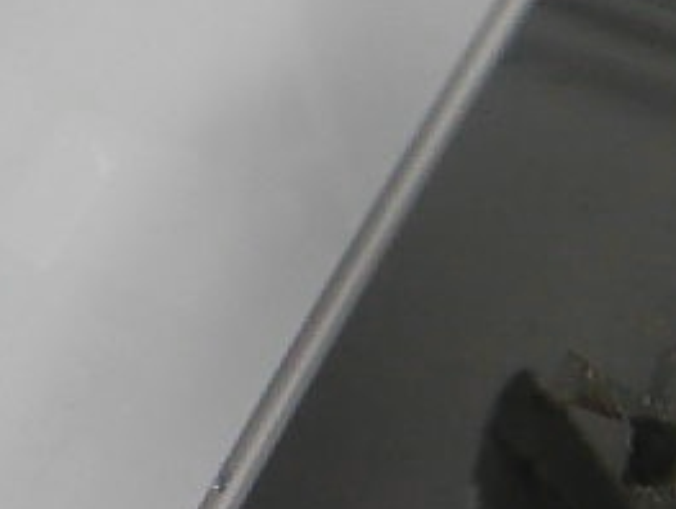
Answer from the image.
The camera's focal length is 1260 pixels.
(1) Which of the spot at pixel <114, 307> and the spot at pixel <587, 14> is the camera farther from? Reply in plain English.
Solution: That's the spot at pixel <587, 14>.
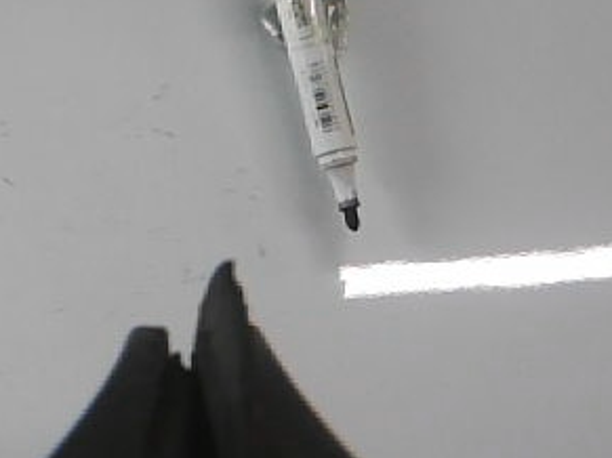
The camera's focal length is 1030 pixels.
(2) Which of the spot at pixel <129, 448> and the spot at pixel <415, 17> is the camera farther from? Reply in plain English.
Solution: That's the spot at pixel <415, 17>.
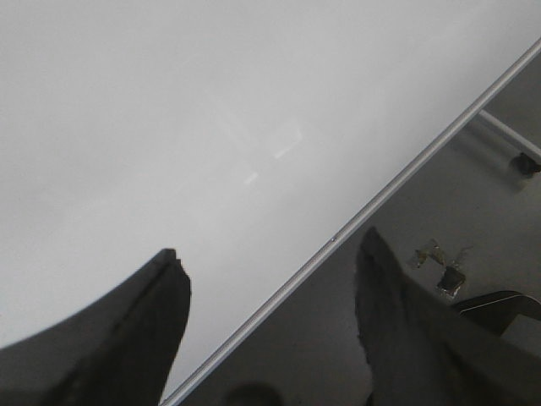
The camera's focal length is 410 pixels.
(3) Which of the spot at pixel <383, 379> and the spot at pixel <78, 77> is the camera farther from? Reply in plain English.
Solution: That's the spot at pixel <78, 77>.
